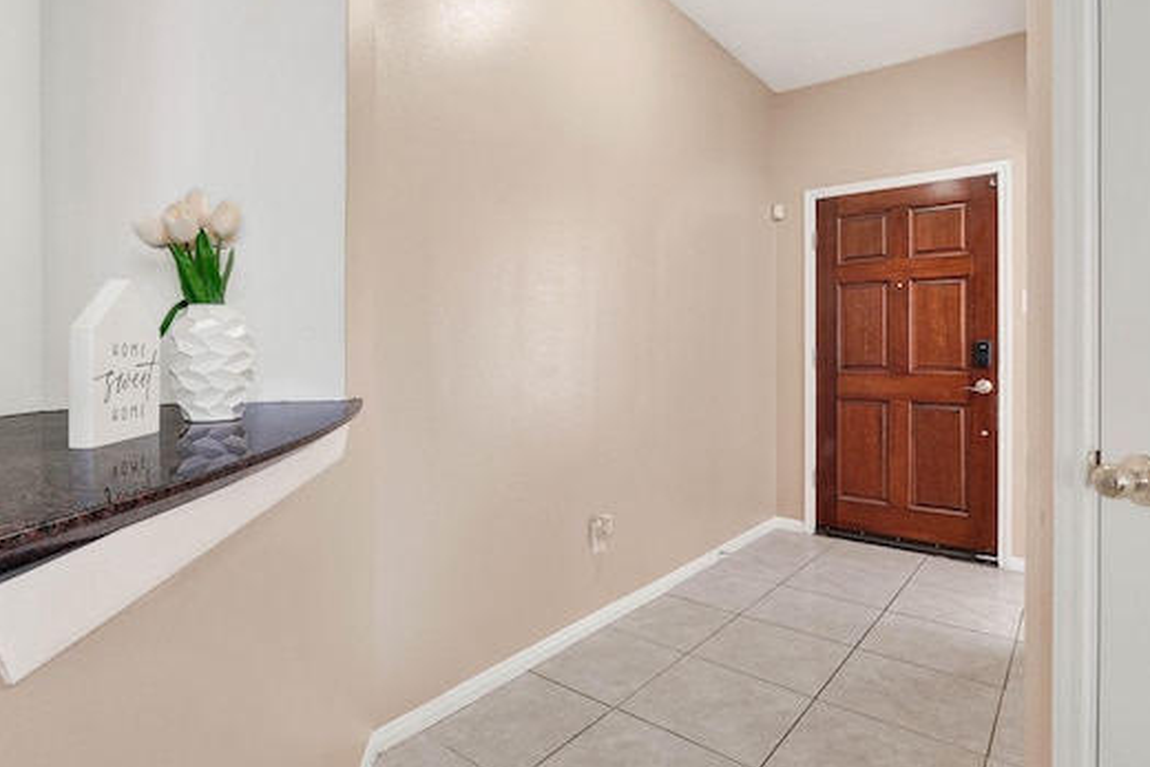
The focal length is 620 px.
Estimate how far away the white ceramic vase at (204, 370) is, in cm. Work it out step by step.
Edge pixels: (209, 304), (209, 422)
Actual size ≈ 19.9 cm
Apparent size = 422 − 304 = 118 px
Distance = focal length × actual size / apparent size = 620 × 19.9 / 118 = 104.6 cm
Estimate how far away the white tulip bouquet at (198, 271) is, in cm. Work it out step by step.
Edge pixels: (169, 205), (168, 331)
Actual size ≈ 22.3 cm
Apparent size = √((169 − 168)² + (331 − 205)²) = 126 px
Distance = focal length × actual size / apparent size = 620 × 22.3 / 126 = 109.7 cm
